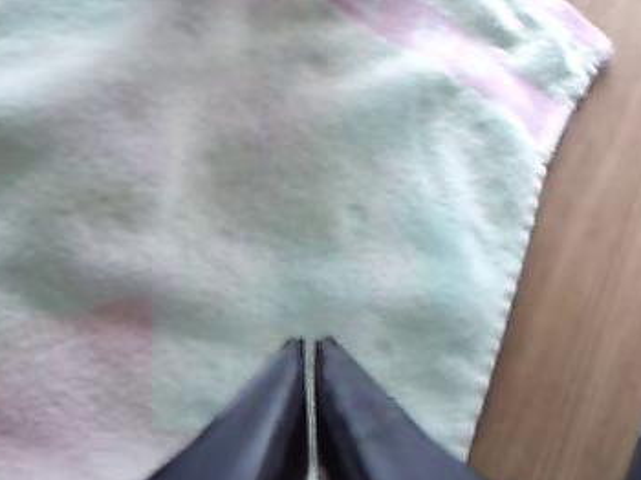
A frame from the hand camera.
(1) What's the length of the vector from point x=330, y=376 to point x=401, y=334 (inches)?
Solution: Estimated: 5.4 in.
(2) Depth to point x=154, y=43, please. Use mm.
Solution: 248 mm from the camera.
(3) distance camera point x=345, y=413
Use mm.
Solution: 105 mm.
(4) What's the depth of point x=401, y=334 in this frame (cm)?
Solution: 25.1 cm.
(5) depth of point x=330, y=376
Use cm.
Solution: Looks like 11.6 cm.
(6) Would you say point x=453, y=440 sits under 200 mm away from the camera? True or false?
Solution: false
